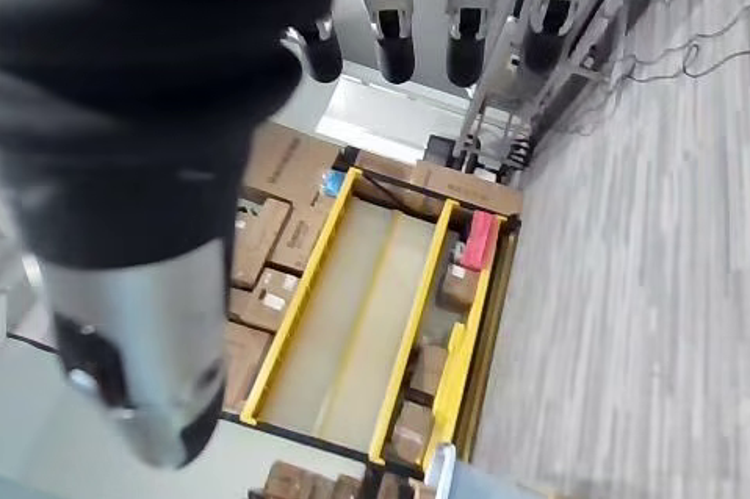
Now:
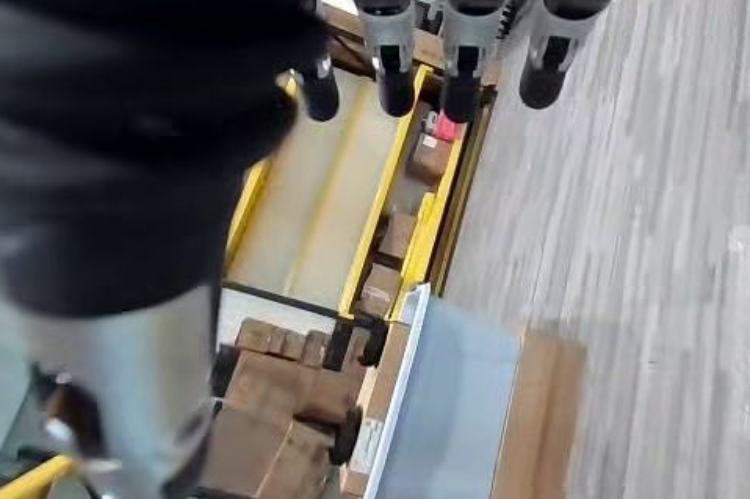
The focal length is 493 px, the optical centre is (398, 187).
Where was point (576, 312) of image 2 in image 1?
[607, 474]
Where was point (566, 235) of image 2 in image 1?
[592, 385]
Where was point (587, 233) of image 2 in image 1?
[612, 386]
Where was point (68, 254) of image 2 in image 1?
on the gripper
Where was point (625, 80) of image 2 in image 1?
[633, 230]
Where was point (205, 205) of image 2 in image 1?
on the gripper
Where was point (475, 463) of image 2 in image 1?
out of view
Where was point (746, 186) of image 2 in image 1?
[746, 358]
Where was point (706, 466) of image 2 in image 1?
out of view
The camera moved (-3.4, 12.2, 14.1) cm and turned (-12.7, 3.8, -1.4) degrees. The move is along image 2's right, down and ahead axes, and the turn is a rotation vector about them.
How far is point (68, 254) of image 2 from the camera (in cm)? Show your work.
In image 1: it moves with the camera, so can't triangulate
Depth ≈ 7.8 cm
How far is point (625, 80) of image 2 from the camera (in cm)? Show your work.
In image 1: (633, 230)
Lens distortion: small
With the camera's turn undone = (633, 230) rotated by (12.7, -3.8, 1.4) degrees = (595, 126)
Disparity in y = 126 - 80 = 46 px
Pixels from centre = 126 - 187 = -61 px
Depth = (focal length * move down - pixels from centre * move ahead) / disparity = (493 * 12.2 - (-61) * 14.1) / 46 = (6014.6 - (-860.1)) / 46 = 6874.7 / 46 = 149.4 cm
